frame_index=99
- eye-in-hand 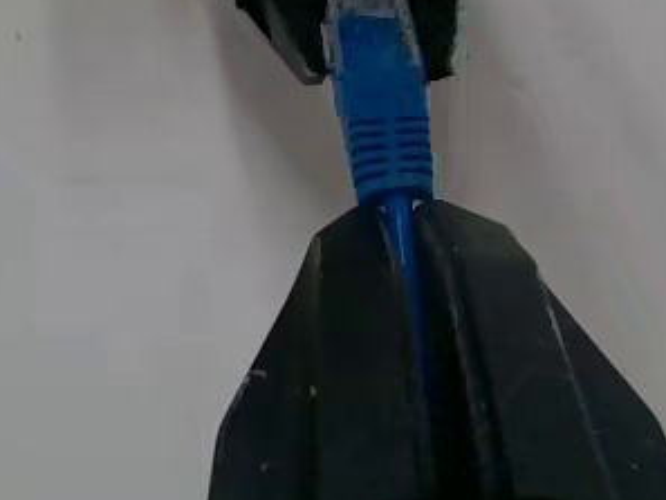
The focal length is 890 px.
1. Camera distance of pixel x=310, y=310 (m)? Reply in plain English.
Looking through the camera, pixel x=310, y=310 is about 0.076 meters away.
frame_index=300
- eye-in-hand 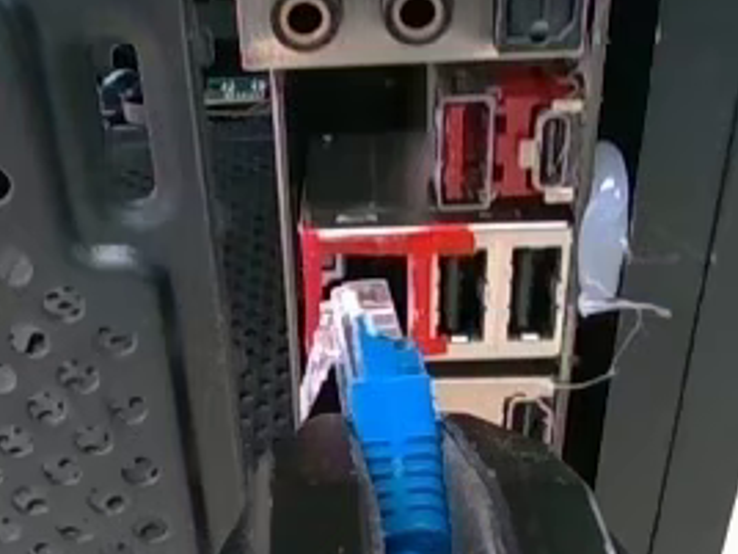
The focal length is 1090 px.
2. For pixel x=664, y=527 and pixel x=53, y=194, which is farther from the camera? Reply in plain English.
Of pixel x=664, y=527 and pixel x=53, y=194, the more remote from the camera is pixel x=664, y=527.
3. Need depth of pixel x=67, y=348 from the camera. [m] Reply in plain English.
In this image, the depth of pixel x=67, y=348 is roughly 0.132 meters.
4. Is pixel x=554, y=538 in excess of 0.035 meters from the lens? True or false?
true
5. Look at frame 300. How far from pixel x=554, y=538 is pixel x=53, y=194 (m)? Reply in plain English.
As the crow flies, pixel x=53, y=194 to pixel x=554, y=538 is 0.074 meters.
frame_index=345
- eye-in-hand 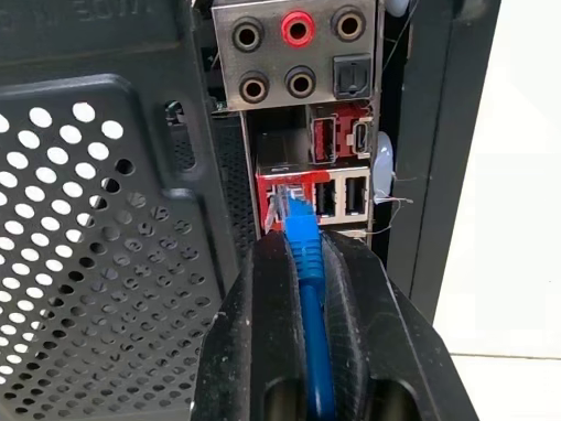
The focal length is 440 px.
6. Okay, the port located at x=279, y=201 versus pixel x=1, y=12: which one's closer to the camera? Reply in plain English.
Between pixel x=1, y=12 and the port located at x=279, y=201, the nearer to the camera turns out to be pixel x=1, y=12.
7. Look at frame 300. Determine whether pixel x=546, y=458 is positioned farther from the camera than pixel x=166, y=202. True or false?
false
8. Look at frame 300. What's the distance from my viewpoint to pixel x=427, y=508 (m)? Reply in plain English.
The depth at pixel x=427, y=508 is 0.084 meters.
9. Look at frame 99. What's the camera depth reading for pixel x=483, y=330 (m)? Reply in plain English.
Pixel x=483, y=330 sits 0.071 meters from the camera.
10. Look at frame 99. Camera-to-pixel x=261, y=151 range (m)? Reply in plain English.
Looking through the camera, pixel x=261, y=151 is about 0.171 meters away.
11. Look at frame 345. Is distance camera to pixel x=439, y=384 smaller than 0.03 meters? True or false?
false
